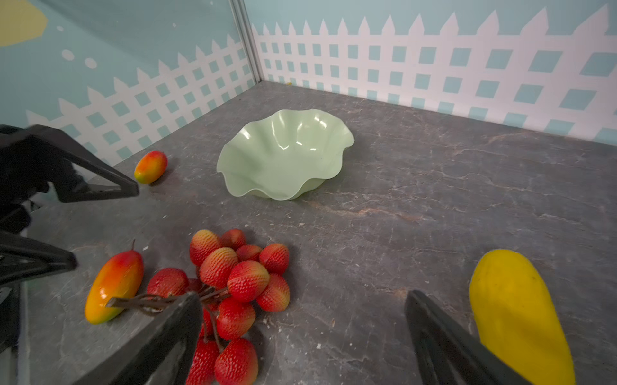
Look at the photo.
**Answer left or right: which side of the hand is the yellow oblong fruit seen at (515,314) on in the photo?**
right

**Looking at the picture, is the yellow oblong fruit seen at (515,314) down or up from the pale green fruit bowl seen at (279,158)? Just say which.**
down

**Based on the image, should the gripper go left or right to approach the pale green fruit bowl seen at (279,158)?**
left

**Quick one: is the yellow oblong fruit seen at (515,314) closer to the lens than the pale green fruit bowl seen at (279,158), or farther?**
closer

